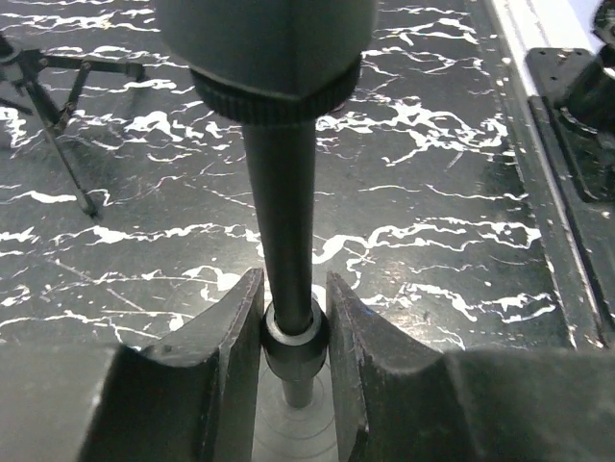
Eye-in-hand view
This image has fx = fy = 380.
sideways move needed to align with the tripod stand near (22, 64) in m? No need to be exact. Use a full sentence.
Laterally, the tripod stand lies away from the gripper tips by 0.21m to the left.

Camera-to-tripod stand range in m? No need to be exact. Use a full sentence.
The distance between the lens and the tripod stand is 0.28m.

